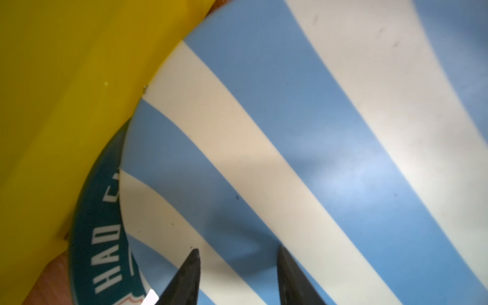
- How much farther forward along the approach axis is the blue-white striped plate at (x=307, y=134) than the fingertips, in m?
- 0.010 metres
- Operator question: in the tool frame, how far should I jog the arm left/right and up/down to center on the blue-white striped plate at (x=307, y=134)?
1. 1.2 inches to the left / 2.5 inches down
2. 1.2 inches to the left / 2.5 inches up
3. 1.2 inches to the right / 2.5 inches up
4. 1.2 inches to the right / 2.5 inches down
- 3.
